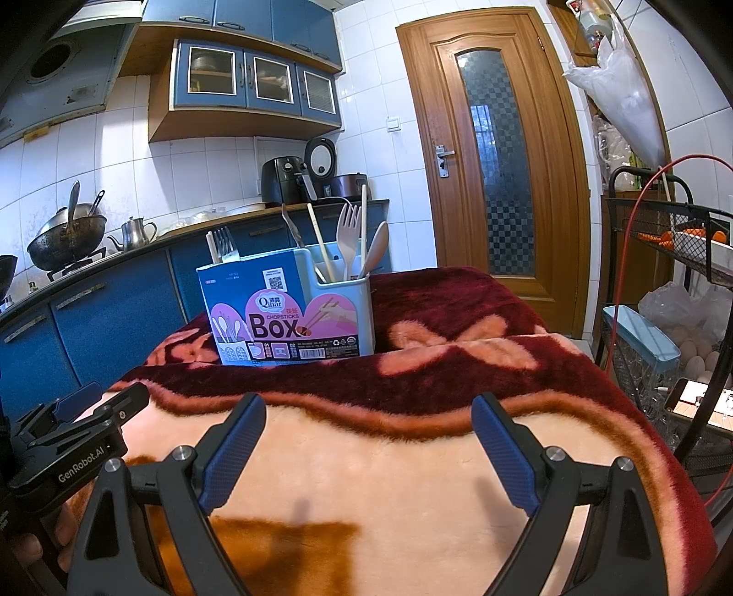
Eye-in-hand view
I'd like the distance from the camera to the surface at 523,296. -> 1.34 m
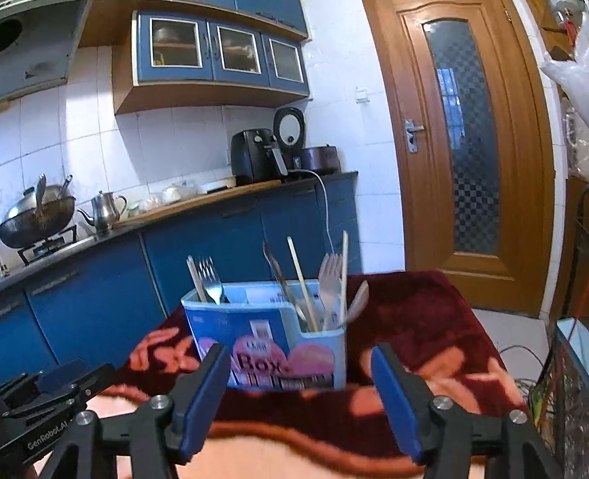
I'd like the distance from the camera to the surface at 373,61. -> 1.30 m
